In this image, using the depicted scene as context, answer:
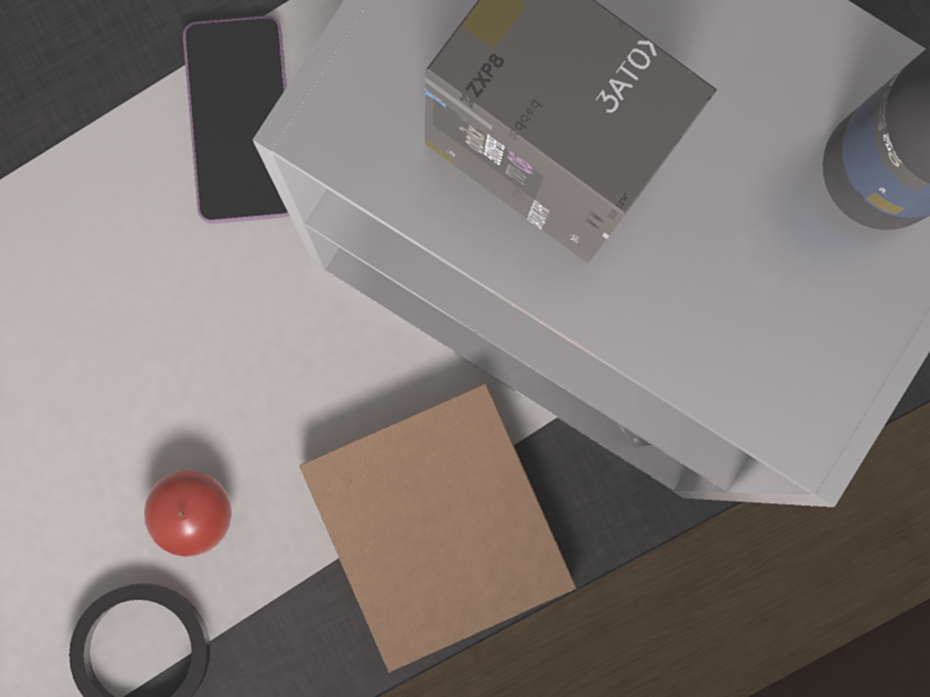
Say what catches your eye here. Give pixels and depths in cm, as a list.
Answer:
- box (437, 527): 126.6 cm
- phone (232, 113): 131.8 cm

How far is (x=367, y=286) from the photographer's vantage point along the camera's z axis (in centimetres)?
130.9

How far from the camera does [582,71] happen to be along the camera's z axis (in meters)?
0.690

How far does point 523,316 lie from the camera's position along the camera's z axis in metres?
1.073

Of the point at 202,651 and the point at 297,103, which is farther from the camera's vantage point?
the point at 202,651

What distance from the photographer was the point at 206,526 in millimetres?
1251

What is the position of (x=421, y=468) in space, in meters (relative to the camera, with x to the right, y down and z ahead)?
(-0.030, 0.085, 1.269)

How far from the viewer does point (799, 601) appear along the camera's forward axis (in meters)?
1.993

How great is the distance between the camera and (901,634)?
74.48 inches

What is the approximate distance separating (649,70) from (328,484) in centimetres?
63.2

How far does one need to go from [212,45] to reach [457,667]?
891mm

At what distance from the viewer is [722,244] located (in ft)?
2.761

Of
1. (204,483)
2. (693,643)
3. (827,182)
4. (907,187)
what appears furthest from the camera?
(693,643)

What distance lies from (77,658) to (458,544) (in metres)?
0.282

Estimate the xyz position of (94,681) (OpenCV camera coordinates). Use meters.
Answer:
(-0.264, 0.238, 1.278)

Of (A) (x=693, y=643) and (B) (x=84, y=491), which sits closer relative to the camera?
(B) (x=84, y=491)

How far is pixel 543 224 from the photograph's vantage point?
822 millimetres

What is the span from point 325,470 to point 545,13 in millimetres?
628
